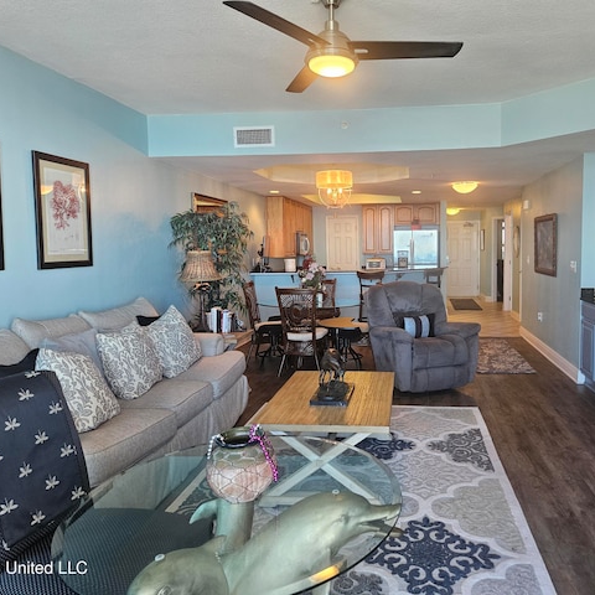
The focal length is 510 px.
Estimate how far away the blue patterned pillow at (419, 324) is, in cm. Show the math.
Edge pixels: (403, 326), (432, 326)
Actual size ≈ 28.5 cm
Apparent size = 432 − 403 = 29 px
Distance = focal length × actual size ÷ apparent size = 510 × 28.5 ÷ 29 = 501.2 cm
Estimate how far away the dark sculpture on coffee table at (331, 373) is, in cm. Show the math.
Edge pixels: (335, 348), (320, 405)
Actual size ≈ 36.2 cm
Apparent size = √((335 − 320)² + (405 − 348)²) = 59 px
Distance = focal length × actual size ÷ apparent size = 510 × 36.2 ÷ 59 = 312.9 cm
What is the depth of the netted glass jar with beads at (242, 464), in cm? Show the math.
Edge pixels: (242, 427), (242, 503)
Actual size ≈ 20.7 cm
Apparent size = 503 − 427 = 76 px
Distance = focal length × actual size ÷ apparent size = 510 × 20.7 ÷ 76 = 138.9 cm
